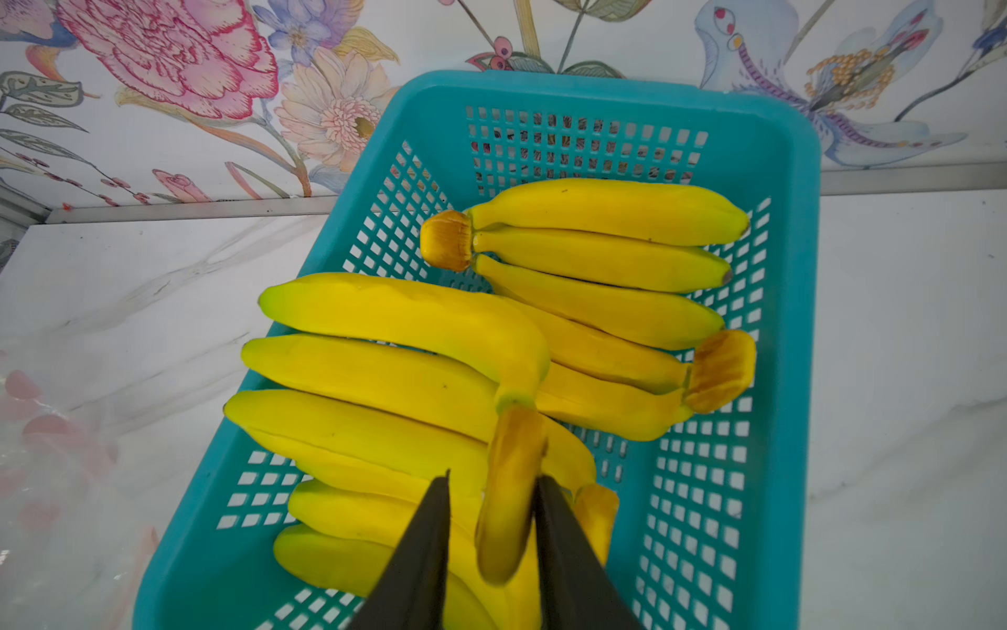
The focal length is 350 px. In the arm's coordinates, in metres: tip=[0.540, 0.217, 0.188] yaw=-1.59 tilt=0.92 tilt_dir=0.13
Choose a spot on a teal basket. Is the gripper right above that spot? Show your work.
Teal basket: at (790, 273)
Going straight down, the gripper lands at: (494, 502)
Offset right in the picture ≈ 0.128 m
Offset up in the picture ≈ 0.087 m
Picture right, in the arm's axes = (cos(yaw), sin(yaw)) = (cos(-1.59), sin(-1.59)) = (-0.019, -1.000)
Picture up, in the arm's axes = (-sin(yaw), cos(yaw)) = (1.000, -0.019)
Move = offset right × picture right + offset up × picture up = 0.128 × (-0.019, -1.000) + 0.087 × (1.000, -0.019) = (0.085, -0.130) m
Goal = tip + move = (0.540, 0.217) + (0.085, -0.130) = (0.625, 0.087) m
Length of the move = √(0.085² + (-0.130)²) = 0.155 m
Lined up (within 0.02 m)? 0.155 ≥ 0.02, so no
